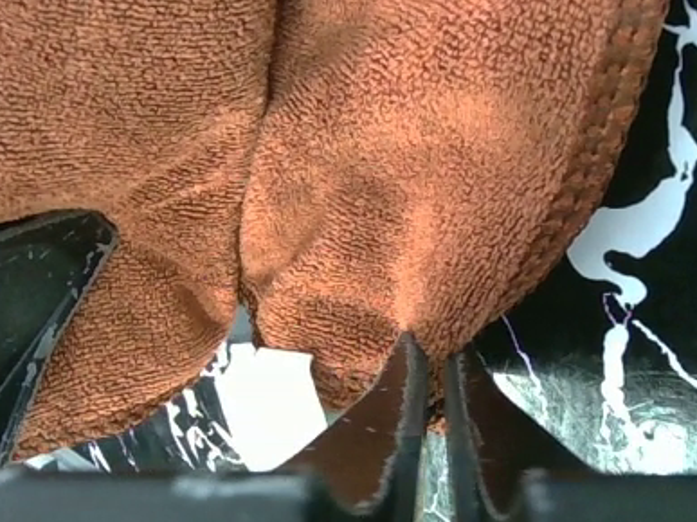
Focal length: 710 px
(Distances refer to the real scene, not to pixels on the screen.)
The spot at pixel (83, 62) and the spot at pixel (236, 155) sit about 4 centimeters from each other.
In this image, the depth of the spot at pixel (584, 186) is roughly 11 centimeters.
The estimated distance from the spot at pixel (467, 414) to the spot at pixel (584, 186) is 4 centimeters.
Comparing how far the spot at pixel (85, 78) and the spot at pixel (384, 434) are from the camera, the nearer is the spot at pixel (384, 434).
A string stretched from the spot at pixel (384, 434) to the spot at pixel (85, 78) would measure 7 centimeters.
